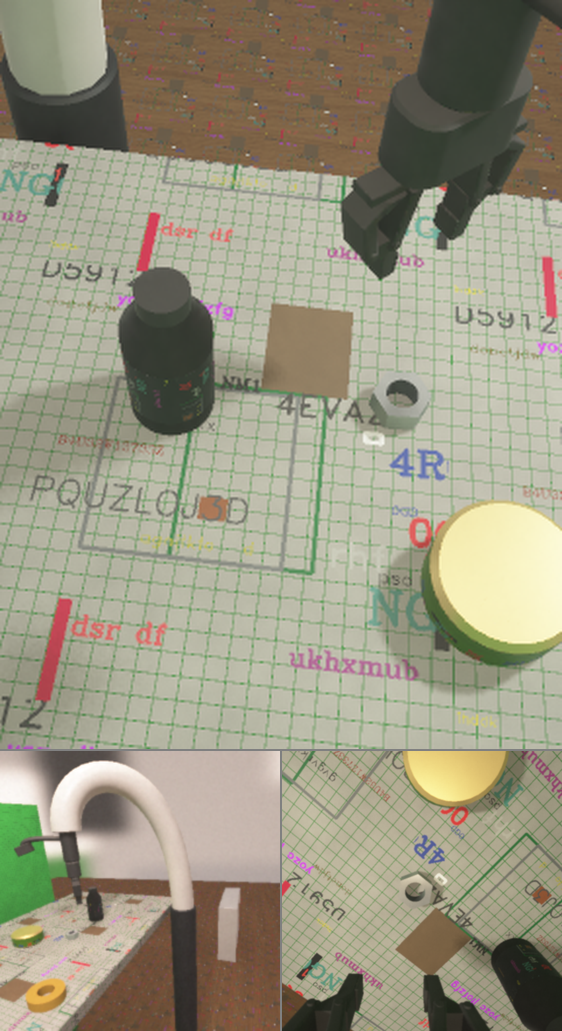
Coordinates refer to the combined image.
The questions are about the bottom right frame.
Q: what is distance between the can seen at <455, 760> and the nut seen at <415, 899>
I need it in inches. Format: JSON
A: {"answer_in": 5.1}
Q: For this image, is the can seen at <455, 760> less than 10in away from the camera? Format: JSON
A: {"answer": true}
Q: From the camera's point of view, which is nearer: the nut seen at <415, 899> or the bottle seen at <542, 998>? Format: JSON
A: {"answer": "bottle"}
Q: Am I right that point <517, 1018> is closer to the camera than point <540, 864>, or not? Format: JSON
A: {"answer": false}
